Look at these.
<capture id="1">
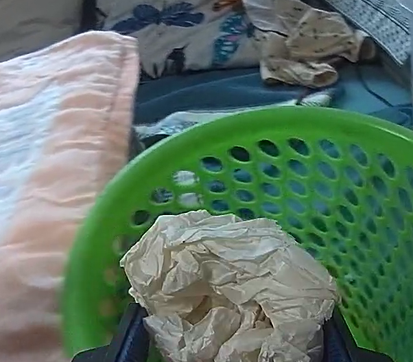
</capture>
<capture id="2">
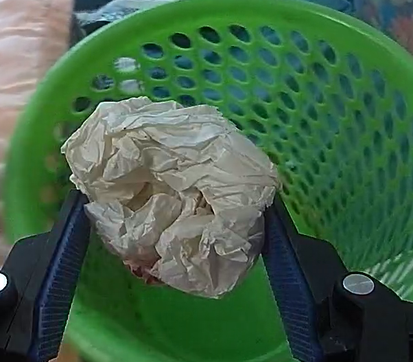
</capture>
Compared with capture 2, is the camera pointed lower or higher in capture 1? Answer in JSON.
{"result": "higher"}

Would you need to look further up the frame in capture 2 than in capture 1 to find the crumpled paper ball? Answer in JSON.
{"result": "yes"}

